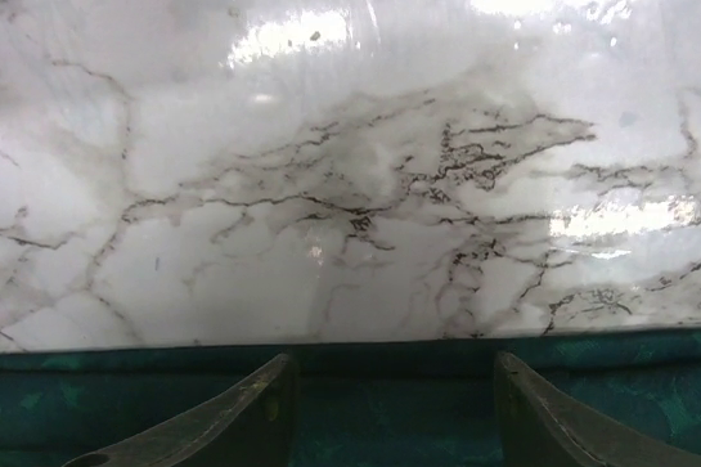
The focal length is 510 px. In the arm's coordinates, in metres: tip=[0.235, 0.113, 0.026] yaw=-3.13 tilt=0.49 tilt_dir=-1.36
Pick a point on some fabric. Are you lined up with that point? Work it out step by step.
Fabric: pixel (395, 414)
Going straight down, the gripper lands at: (400, 346)
Error right in the picture ≈ -0.001 m
Error up in the picture ≈ -0.024 m
Picture right, in the arm's axes = (cos(yaw), sin(yaw)) = (cos(-3.13), sin(-3.13)) = (-1.000, -0.012)
Picture up, in the arm's axes = (-sin(yaw), cos(yaw)) = (0.012, -1.000)
Move = error right × picture right + error up × picture up = -0.001 × (-1.000, -0.012) + (-0.024) × (0.012, -1.000) = (0.001, 0.024) m
New position = tip + move = (0.235, 0.113) + (0.001, 0.024) = (0.236, 0.137) m
Distance to move = √(0.001² + 0.024²) = 0.024 m
Lined up (within 0.02 m)? 0.024 ≥ 0.02, so no
